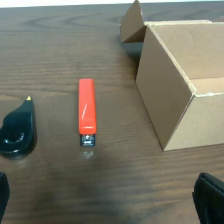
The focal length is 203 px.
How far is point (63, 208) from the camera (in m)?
0.20
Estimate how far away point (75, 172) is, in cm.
22.9
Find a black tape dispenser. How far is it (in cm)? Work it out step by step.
Location: (16, 129)
Opposite edges: (1, 127), (35, 127)
Span in the image = 35 − 1 = 34 px
Physical span ≈ 3.9 cm
Depth = focal length × physical span / span in the image = 203 × 3.9 / 34 = 23.3 cm
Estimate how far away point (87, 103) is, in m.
0.25
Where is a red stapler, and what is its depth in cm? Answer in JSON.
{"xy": [86, 112], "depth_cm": 23.7}
